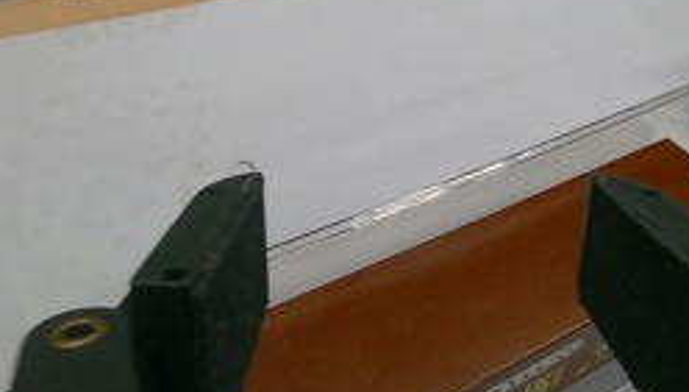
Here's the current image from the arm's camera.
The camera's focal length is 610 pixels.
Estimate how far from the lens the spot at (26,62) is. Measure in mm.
368 millimetres
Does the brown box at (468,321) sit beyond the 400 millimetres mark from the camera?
No
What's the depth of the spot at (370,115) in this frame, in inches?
13.1 inches
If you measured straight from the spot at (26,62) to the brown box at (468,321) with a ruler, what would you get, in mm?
323 millimetres
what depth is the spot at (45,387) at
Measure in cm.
6.0 centimetres
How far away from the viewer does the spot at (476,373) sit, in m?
0.159 metres
